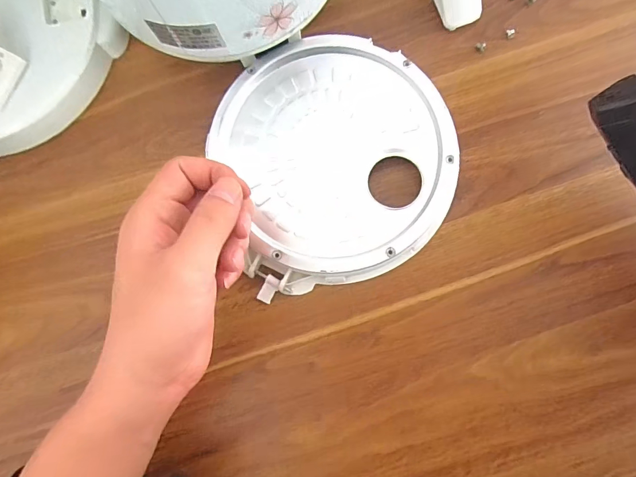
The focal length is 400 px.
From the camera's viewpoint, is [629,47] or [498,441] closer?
[498,441]

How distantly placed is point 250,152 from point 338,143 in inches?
2.75

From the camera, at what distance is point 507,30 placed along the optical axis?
324mm

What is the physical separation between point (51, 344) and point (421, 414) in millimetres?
297

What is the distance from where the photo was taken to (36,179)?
0.339m

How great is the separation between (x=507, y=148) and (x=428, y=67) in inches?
3.77

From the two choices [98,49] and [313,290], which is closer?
[313,290]

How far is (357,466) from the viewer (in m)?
0.289

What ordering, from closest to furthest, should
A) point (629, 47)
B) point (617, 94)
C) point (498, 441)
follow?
point (617, 94) < point (498, 441) < point (629, 47)

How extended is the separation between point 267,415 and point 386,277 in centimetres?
13.8

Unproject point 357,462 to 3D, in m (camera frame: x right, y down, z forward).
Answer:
(0.030, 0.165, 0.290)

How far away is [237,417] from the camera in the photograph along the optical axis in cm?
29.9

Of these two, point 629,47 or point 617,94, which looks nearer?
point 617,94

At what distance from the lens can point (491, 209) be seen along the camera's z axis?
0.999 feet

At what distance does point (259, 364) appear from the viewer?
0.999ft

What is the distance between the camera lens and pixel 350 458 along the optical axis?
11.44 inches

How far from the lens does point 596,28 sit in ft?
1.047

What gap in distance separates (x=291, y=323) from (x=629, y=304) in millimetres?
259

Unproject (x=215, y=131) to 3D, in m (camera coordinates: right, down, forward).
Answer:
(-0.079, -0.084, 0.316)

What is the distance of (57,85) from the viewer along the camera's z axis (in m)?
0.327

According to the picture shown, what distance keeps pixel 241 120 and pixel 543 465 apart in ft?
1.127

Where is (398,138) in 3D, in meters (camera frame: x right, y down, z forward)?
(0.064, -0.079, 0.310)

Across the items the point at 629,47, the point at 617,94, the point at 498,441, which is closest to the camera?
the point at 617,94
